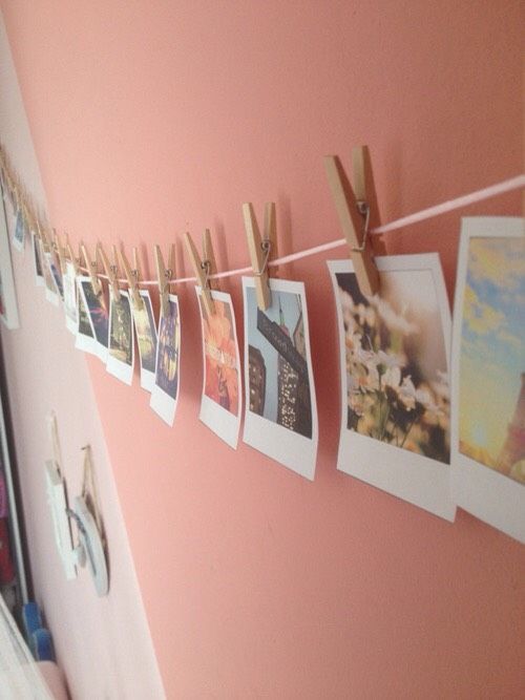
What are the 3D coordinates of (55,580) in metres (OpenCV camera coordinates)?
(-0.80, 0.89, 2.67)

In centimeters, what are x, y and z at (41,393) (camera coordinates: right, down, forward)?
(-74, 14, 232)

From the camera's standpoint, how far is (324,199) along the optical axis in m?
0.49

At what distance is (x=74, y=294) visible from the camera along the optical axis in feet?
4.26

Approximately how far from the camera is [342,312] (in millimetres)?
452

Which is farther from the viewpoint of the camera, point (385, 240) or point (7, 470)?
point (7, 470)

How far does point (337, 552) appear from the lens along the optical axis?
58 centimetres

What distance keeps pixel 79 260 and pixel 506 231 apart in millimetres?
1083

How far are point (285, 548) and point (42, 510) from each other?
7.47 feet

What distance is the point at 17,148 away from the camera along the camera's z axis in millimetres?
1782

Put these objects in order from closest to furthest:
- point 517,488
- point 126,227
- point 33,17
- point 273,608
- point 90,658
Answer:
point 517,488 → point 273,608 → point 126,227 → point 33,17 → point 90,658

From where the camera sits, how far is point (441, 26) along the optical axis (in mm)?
375

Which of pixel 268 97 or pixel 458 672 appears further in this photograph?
pixel 268 97

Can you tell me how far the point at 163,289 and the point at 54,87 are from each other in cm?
70

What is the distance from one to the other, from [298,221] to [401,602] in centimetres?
29

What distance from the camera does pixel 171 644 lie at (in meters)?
1.19

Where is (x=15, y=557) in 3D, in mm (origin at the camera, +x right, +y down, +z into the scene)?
(-1167, 981, 3273)

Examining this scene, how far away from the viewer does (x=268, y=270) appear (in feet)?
1.79

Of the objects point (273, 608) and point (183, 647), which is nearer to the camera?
point (273, 608)

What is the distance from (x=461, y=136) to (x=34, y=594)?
341 cm

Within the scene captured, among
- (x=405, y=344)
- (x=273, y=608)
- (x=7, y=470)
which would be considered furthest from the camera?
(x=7, y=470)

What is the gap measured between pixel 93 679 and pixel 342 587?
6.16ft

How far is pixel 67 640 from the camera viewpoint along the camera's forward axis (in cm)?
261
